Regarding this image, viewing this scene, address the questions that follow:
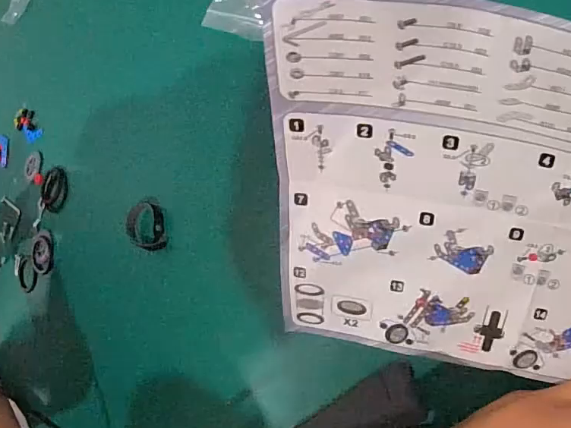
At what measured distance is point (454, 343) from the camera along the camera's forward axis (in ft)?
0.679

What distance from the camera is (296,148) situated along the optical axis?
7.31 inches

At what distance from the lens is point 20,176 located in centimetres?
47.9

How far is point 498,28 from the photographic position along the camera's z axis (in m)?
0.127

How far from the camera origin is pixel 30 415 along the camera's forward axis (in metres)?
0.401

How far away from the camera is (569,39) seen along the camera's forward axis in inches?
4.64

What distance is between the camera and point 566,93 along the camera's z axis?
131mm

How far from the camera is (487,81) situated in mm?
142

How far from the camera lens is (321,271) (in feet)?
0.706
